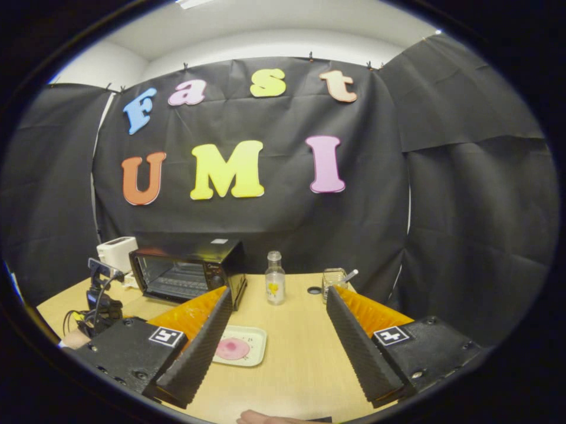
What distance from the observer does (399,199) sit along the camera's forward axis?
0.802 meters

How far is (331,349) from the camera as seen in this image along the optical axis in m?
0.309

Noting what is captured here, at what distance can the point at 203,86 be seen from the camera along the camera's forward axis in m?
0.774

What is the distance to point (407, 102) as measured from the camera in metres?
0.671

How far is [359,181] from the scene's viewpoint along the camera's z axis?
83.0 centimetres

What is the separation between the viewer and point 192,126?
0.800 m

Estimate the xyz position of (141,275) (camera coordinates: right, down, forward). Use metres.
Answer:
(-0.487, 0.249, 0.491)

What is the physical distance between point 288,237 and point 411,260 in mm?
625

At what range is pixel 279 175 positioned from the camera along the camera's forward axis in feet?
2.722

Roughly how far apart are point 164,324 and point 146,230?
1004 millimetres

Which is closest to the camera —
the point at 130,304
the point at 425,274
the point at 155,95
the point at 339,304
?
the point at 339,304

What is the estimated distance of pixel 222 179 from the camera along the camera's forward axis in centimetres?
83.0

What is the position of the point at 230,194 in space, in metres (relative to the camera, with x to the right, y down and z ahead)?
(-0.236, -0.089, 0.832)

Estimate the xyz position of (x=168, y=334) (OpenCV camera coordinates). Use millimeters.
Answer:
(-52, 63, 58)

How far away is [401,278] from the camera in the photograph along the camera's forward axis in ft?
2.609

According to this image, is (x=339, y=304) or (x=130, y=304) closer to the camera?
(x=339, y=304)

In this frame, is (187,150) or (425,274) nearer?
(425,274)

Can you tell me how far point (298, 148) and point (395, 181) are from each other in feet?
1.642

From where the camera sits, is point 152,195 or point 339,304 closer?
point 339,304

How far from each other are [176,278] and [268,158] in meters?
0.690

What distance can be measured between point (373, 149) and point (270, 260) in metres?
0.748

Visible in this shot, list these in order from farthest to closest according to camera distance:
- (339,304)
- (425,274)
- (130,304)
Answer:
1. (425,274)
2. (130,304)
3. (339,304)

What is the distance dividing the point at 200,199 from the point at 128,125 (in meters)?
0.791
